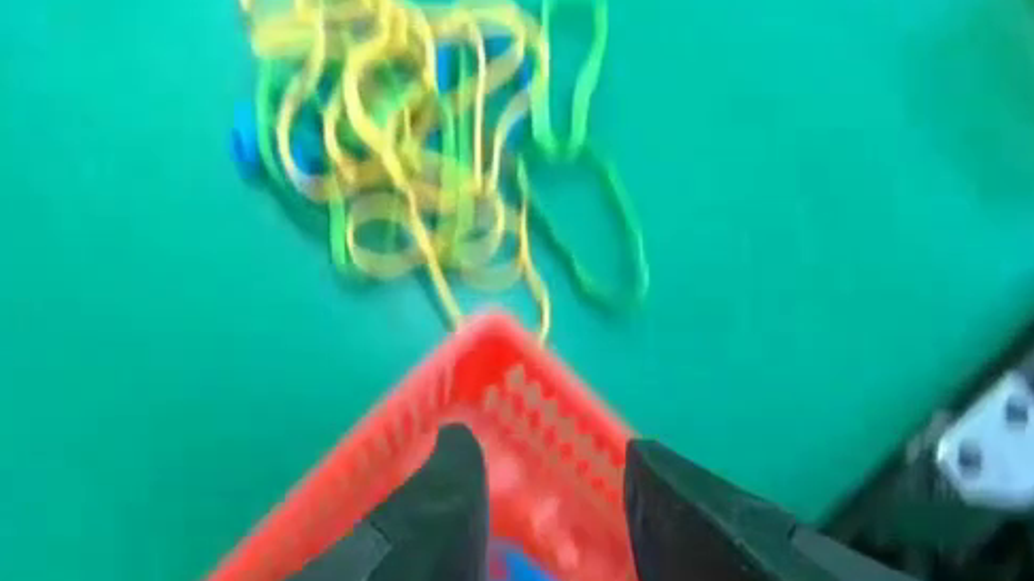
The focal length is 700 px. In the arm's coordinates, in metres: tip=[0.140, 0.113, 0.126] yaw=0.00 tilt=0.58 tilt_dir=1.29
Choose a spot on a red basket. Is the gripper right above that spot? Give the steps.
Red basket: pixel (511, 418)
Going straight down, the gripper lands at: (458, 473)
Error right in the picture ≈ 0.016 m
Error up in the picture ≈ 0.018 m
Picture right, in the arm's axes = (cos(yaw), sin(yaw)) = (cos(0.00), sin(0.00)) = (1.000, 0.000)
Picture up, in the arm's axes = (-sin(yaw), cos(yaw)) = (0.000, 1.000)
Move = error right × picture right + error up × picture up = 0.016 × (1.000, 0.000) + 0.018 × (0.000, 1.000) = (0.016, 0.018) m
New position = tip + move = (0.140, 0.113) + (0.016, 0.018) = (0.156, 0.131) m
Length of the move = √(0.016² + 0.018²) = 0.024 m
Lined up (within 0.02 m)? 0.024 ≥ 0.02, so no
